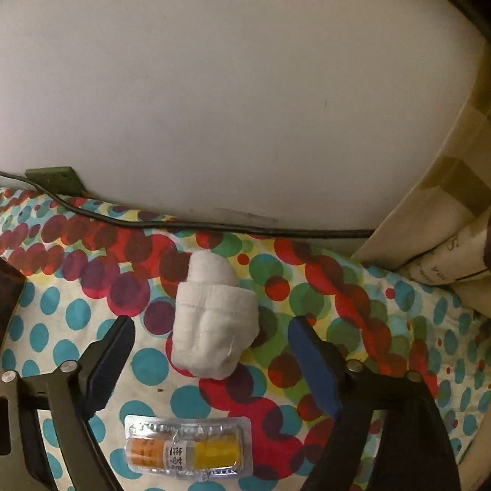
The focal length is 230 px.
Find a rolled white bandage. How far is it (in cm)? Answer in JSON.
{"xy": [214, 321], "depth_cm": 10.5}
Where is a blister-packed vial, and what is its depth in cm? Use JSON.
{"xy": [187, 451], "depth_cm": 8.9}
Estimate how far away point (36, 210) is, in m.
0.204
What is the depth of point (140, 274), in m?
0.160
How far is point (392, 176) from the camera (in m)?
0.096
